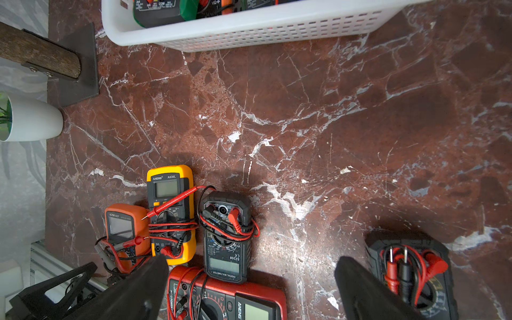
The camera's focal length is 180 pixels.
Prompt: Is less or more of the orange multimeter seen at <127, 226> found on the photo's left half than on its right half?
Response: More

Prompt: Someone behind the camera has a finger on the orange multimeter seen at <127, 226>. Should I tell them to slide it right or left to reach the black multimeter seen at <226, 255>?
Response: Right

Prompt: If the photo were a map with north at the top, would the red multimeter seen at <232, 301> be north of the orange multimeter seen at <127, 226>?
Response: No

